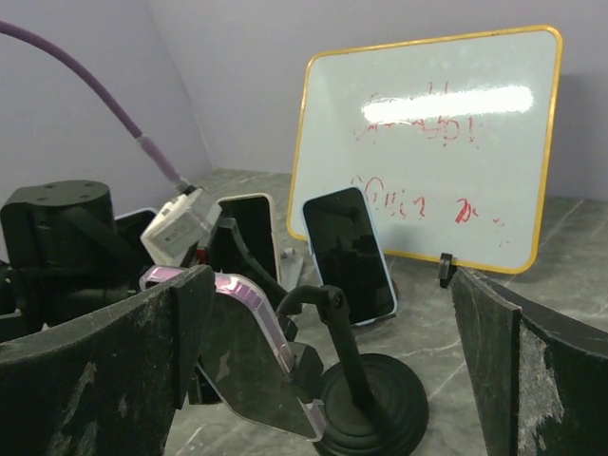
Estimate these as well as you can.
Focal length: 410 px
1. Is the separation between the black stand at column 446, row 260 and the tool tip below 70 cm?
yes
